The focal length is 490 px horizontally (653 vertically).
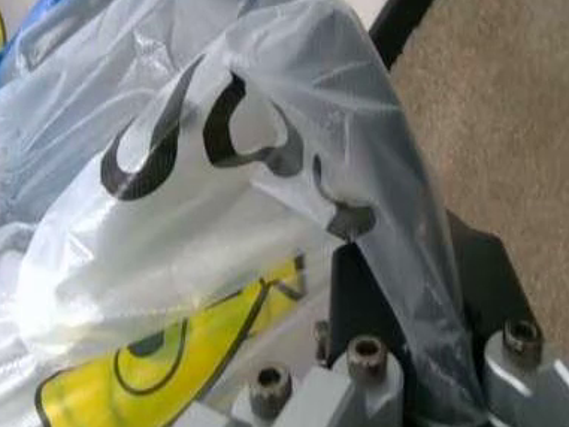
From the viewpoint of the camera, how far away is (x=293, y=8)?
0.104m

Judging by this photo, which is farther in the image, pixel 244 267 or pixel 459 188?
pixel 459 188

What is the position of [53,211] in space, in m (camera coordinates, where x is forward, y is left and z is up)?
(0.126, 0.055, 0.000)

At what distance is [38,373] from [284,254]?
2.73 inches

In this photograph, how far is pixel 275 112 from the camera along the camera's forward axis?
105mm

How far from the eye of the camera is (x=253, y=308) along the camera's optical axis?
0.130 metres

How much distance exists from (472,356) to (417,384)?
12mm

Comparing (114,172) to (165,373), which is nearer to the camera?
(114,172)

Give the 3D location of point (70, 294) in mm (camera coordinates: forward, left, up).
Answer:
(124, 51, -15)

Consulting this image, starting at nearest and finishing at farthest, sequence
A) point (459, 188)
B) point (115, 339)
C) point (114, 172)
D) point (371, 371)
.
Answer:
point (371, 371)
point (114, 172)
point (115, 339)
point (459, 188)

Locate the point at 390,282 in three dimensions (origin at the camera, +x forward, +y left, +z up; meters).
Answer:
(0.095, -0.021, -0.011)

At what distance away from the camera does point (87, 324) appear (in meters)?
0.128

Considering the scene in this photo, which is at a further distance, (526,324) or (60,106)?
(60,106)

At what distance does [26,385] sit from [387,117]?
10.9 centimetres

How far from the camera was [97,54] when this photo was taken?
0.139 m

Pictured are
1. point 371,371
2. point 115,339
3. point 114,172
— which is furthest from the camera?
point 115,339

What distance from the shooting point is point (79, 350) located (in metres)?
0.132

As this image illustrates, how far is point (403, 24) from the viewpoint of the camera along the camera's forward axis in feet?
1.747

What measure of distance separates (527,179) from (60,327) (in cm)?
40.2

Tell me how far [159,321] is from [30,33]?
0.267 ft

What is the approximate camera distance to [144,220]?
113 mm

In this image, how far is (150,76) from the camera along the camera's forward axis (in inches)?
5.16
